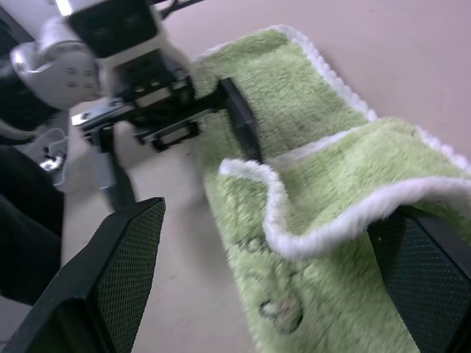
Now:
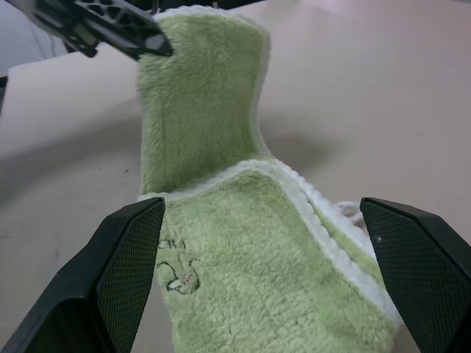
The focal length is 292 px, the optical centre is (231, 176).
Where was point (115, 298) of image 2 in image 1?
on the gripper
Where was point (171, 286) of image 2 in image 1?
[257, 313]
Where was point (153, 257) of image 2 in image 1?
on the gripper
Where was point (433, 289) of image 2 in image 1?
on the gripper
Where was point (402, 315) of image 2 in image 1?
on the gripper
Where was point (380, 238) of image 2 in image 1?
on the gripper
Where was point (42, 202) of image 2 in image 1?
hidden
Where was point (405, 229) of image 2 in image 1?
on the gripper
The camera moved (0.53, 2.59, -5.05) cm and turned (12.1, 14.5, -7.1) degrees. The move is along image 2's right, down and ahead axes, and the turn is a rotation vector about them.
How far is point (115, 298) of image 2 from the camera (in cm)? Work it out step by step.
Same point in image 1: it moves with the camera, so can't triangulate
Estimated depth ≈ 6.3 cm
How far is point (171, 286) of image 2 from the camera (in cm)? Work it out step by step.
Same point in image 1: (257, 313)
Lens distortion: small
Without the rotation = (257, 313) rotated by (-12.1, -14.5, 7.1) degrees = (157, 399)
Parallax in y = 399 - 286 = 113 px
Pixels from centre = 399 - 176 = 223 px
Depth = (focal length × move down - pixels from centre × move ahead) / parallax = (292 × 2.59 - 223 × (-5.05)) / 113 = (756.28 - (-1126.15)) / 113 = 1882.43 / 113 = 16.7 cm
